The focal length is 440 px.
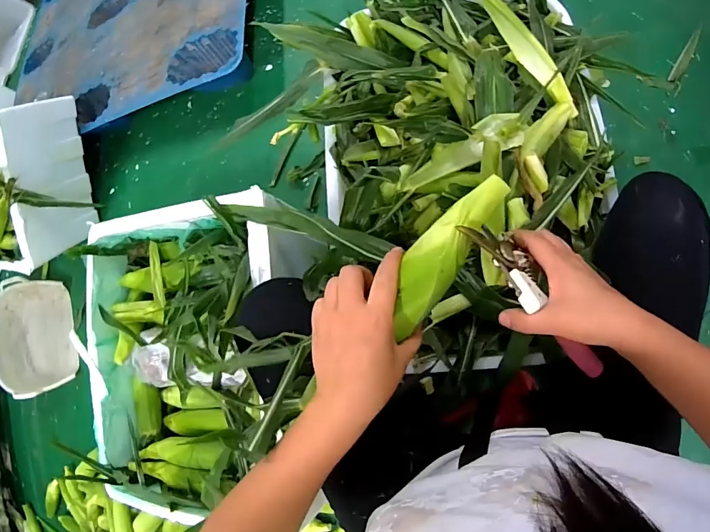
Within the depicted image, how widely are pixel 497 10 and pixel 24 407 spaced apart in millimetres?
2002

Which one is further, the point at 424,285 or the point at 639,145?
the point at 639,145

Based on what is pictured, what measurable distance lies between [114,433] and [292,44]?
0.871 meters

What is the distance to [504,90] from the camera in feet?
1.759

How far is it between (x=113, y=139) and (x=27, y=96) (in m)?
0.615

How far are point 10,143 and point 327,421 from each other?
1085 mm

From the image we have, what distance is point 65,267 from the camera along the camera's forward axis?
1.326 metres

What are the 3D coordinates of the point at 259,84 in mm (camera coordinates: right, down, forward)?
(-254, -486, 1088)

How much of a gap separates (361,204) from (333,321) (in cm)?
22.6

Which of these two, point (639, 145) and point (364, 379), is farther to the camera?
point (639, 145)

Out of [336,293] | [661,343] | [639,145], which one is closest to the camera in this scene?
[661,343]

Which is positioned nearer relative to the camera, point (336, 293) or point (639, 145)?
point (336, 293)

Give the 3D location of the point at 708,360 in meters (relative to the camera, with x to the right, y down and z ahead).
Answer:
(0.310, 0.089, 0.287)

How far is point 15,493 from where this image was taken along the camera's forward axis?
1416 millimetres

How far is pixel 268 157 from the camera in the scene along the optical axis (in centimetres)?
106.3

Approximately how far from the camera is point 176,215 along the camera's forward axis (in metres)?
0.782

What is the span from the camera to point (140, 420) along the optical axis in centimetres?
84.4

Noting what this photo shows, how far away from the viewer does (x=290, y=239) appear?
81.6cm

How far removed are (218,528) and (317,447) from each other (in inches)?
5.23

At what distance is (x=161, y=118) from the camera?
120.4 cm

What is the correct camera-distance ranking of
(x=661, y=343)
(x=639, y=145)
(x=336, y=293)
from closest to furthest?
1. (x=661, y=343)
2. (x=336, y=293)
3. (x=639, y=145)

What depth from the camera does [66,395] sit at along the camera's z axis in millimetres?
1252

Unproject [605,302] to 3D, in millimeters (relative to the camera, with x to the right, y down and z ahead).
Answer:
(220, 35, 340)
